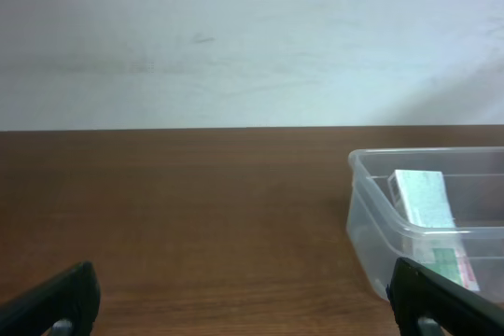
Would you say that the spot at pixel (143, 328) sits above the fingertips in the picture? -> no
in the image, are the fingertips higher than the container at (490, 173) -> no
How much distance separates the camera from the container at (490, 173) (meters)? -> 0.347
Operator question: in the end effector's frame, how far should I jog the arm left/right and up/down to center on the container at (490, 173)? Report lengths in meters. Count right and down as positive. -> [0.281, 0.085]
